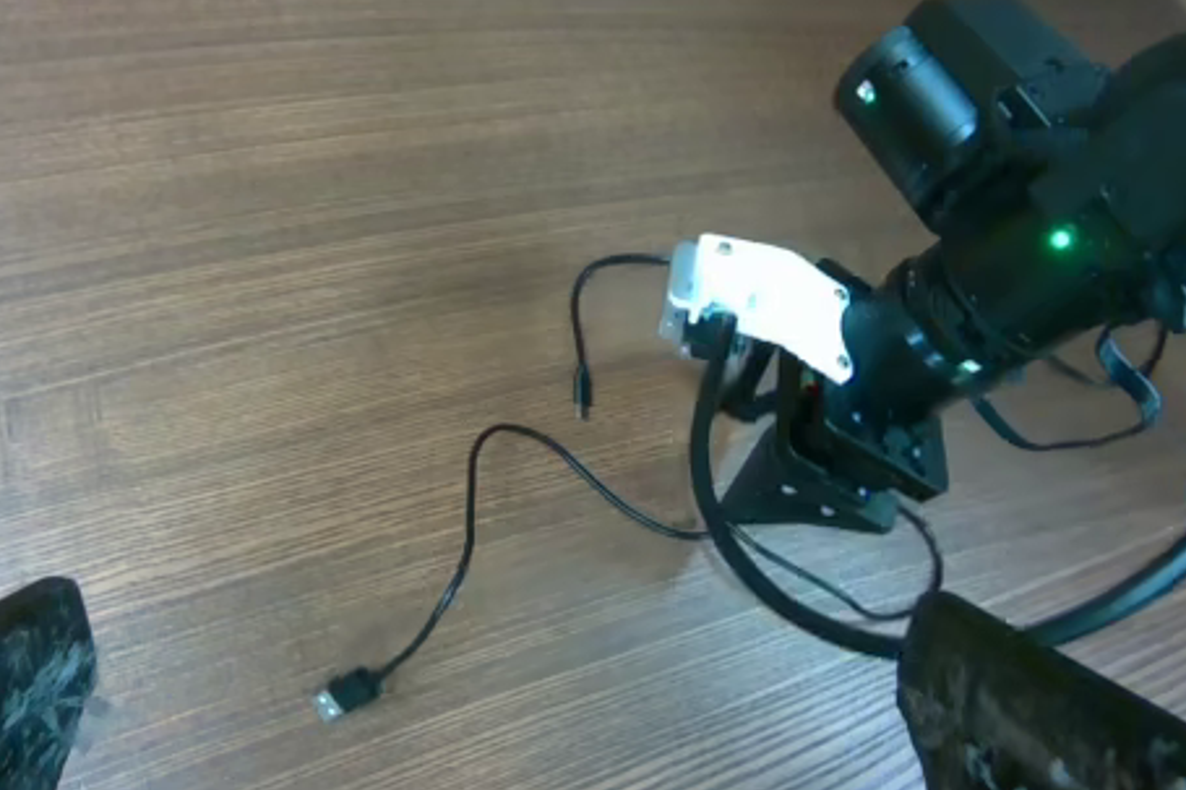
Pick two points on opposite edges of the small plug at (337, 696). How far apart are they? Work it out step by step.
Real span ≈ 2.7 cm
Opposite edges: (316, 707), (377, 677)
Span in the image = sqrt((377 - 316)^2 + (707 - 677)^2) = 68 px
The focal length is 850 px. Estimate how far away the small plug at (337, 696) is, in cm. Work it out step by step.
Distance = focal length * real span / span in the image = 850 * 2.7 / 68 = 33.8 cm
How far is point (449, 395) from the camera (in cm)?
42.3
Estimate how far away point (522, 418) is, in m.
0.43
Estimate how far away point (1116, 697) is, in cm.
6.7
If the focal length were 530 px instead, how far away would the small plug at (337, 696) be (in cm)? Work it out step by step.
Distance = focal length * real span / span in the image = 530 * 2.7 / 68 = 21.0 cm
